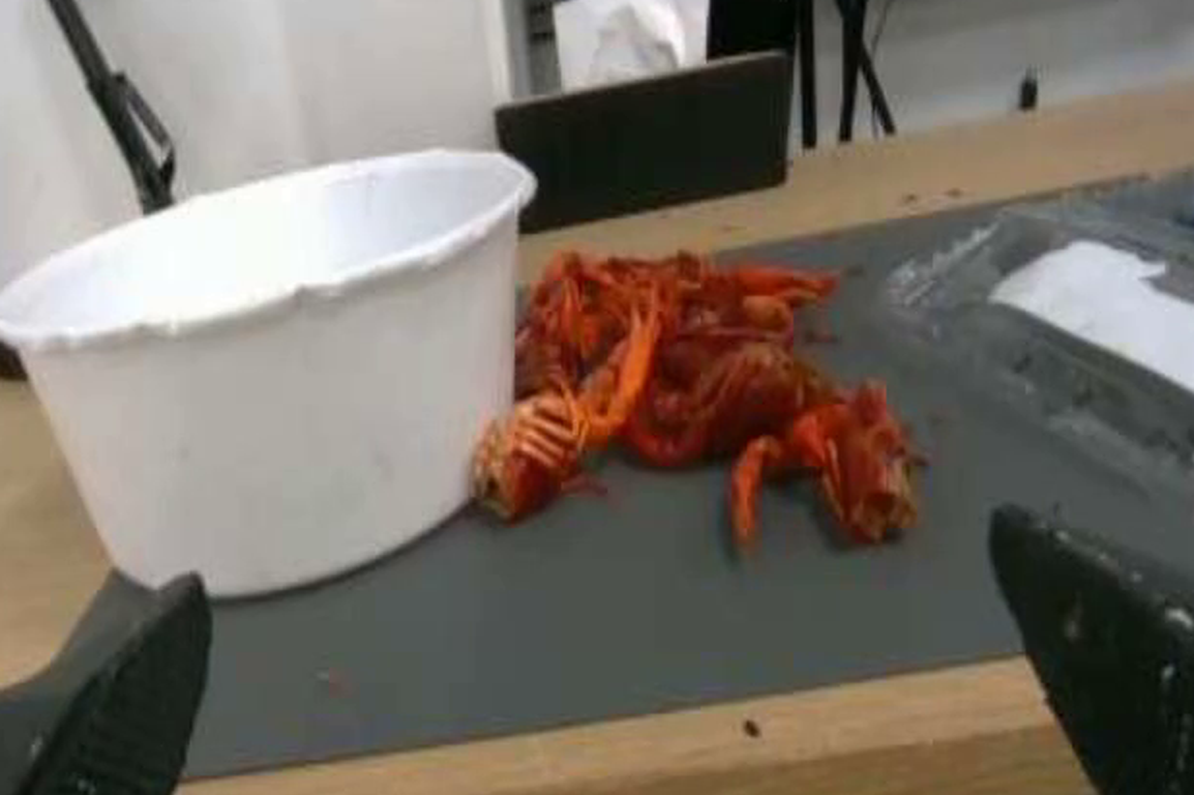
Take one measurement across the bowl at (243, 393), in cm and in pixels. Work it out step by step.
Actual size ≈ 17.9 cm
Endpoints: (62, 454), (514, 303)
Apparent size = √((514 - 62)² + (454 - 303)²) = 477 px
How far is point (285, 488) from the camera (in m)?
0.339
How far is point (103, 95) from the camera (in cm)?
71.5
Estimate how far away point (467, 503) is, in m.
0.388
